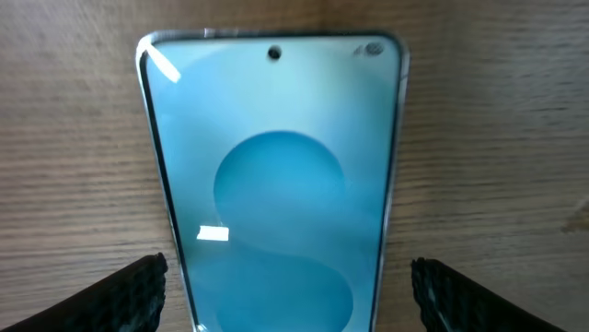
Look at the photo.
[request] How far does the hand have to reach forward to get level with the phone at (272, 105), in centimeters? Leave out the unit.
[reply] 1.1
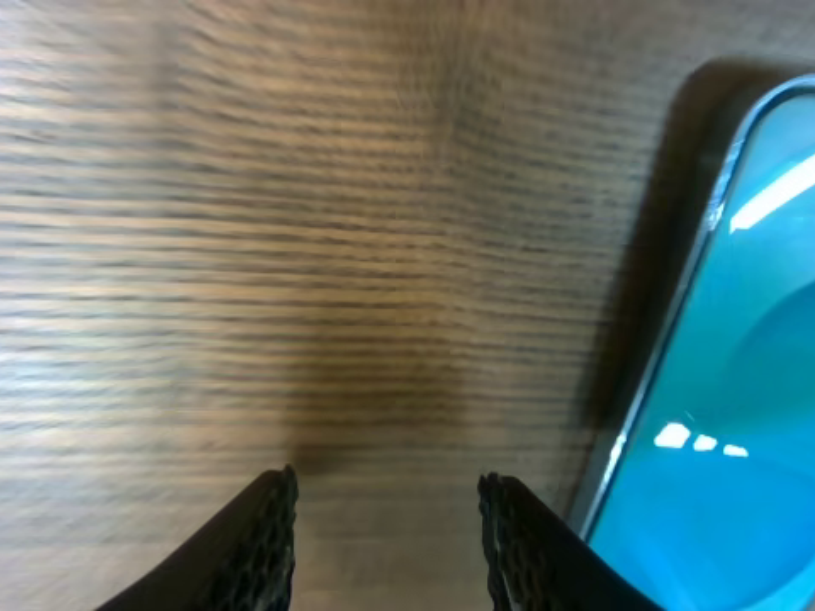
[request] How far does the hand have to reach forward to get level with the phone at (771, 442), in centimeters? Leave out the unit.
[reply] 1.3
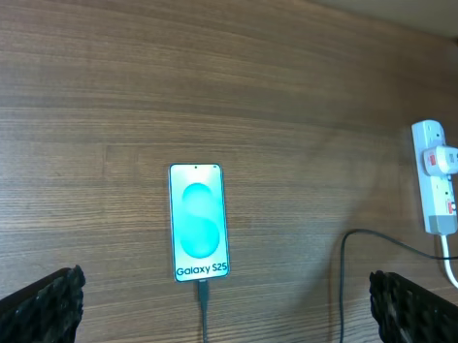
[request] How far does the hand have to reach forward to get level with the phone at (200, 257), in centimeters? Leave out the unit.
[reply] 23.3
